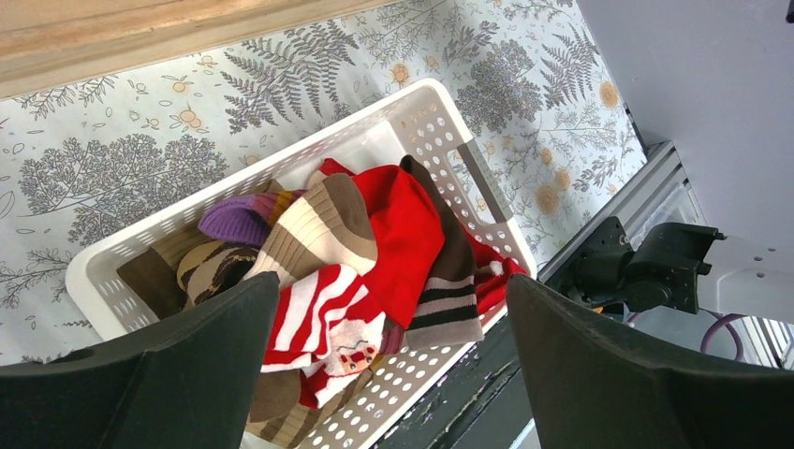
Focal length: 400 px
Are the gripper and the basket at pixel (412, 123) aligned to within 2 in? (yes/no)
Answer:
No.
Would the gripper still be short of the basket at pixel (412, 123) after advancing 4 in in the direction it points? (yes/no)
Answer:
Yes.
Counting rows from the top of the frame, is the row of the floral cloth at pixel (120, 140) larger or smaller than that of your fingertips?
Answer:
Smaller.
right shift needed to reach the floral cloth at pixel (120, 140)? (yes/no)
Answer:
No.
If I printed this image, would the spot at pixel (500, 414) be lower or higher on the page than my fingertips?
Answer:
Lower.
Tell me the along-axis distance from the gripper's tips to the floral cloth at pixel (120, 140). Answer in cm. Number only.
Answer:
16
